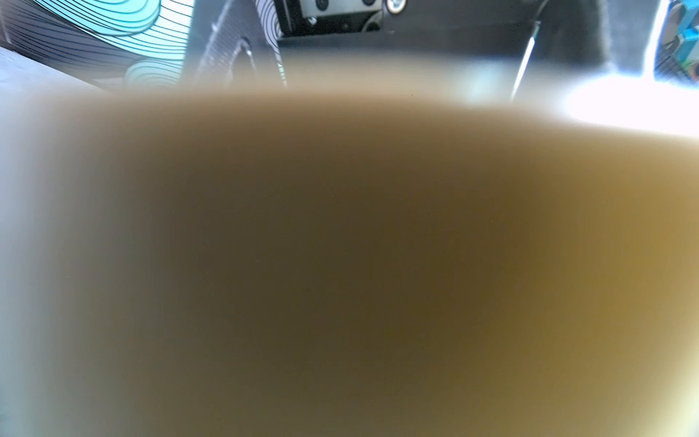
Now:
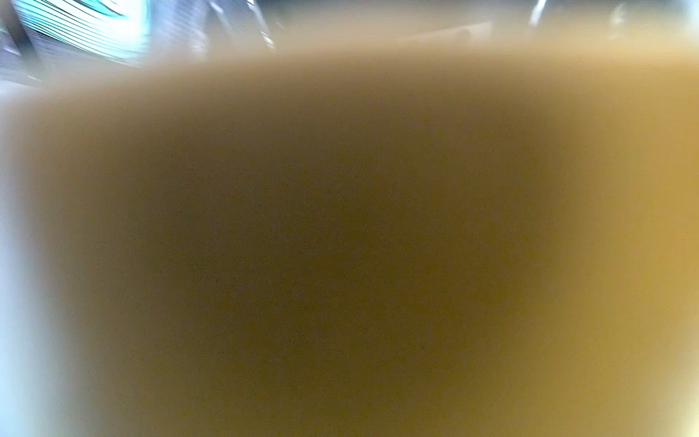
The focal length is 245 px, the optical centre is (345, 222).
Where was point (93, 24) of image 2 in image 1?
out of view
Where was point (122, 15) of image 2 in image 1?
out of view
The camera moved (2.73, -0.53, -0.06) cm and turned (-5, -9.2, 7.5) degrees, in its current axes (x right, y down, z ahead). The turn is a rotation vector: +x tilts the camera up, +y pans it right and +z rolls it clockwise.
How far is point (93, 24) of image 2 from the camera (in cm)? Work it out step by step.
Same point in image 1: out of view, so can't triangulate
Depth ≈ 48.8 cm
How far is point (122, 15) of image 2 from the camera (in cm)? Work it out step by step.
Same point in image 1: out of view, so can't triangulate
Depth ≈ 47.9 cm
